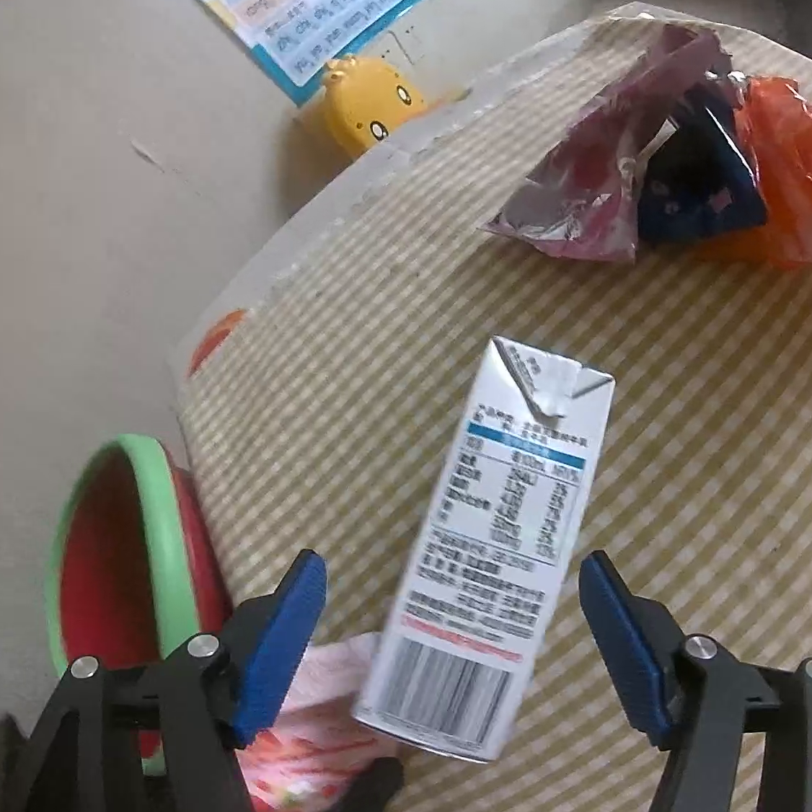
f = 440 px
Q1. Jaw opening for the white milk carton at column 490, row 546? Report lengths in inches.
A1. 1.5 in

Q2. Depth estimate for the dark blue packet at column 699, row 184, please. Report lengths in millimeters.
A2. 138 mm

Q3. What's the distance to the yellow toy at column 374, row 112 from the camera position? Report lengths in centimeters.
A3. 47.6 cm

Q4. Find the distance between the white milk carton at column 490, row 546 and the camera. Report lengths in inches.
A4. 4.1 in

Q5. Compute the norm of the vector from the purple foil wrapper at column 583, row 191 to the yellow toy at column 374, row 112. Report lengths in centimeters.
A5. 49.1 cm

